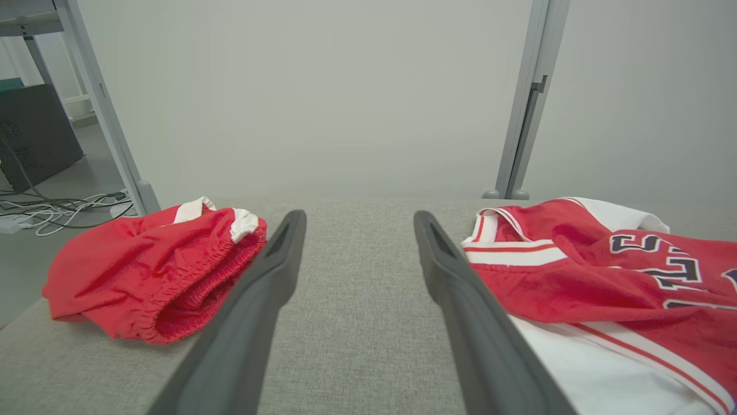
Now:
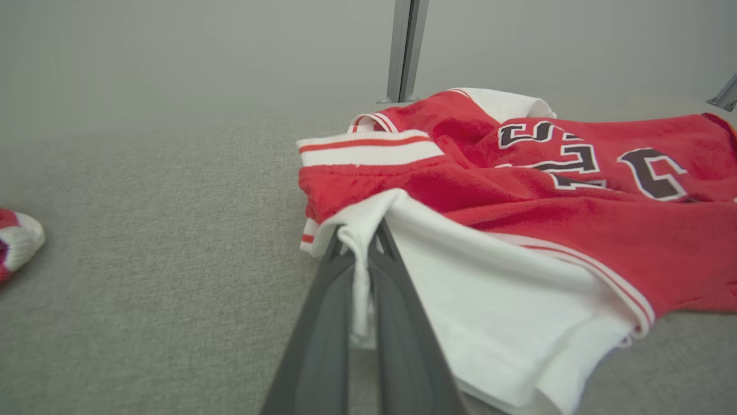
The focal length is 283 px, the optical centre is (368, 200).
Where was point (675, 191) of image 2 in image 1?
out of view
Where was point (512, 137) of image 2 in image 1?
[622, 245]
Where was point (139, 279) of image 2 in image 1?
[347, 298]
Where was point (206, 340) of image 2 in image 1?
[394, 344]
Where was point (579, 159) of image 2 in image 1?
[683, 270]
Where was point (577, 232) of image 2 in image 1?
[672, 323]
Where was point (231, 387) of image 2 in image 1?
[413, 375]
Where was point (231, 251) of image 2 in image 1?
[402, 292]
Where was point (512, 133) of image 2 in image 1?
[622, 242]
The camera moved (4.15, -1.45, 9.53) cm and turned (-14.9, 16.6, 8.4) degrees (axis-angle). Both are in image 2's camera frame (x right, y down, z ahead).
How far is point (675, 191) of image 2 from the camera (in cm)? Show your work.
Match in image 1: out of view, so can't triangulate
Depth ~ 15.7 cm
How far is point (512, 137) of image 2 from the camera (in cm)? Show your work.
Match in image 1: (622, 245)
Lens distortion: too large to triangulate
Depth ~ 19.8 cm
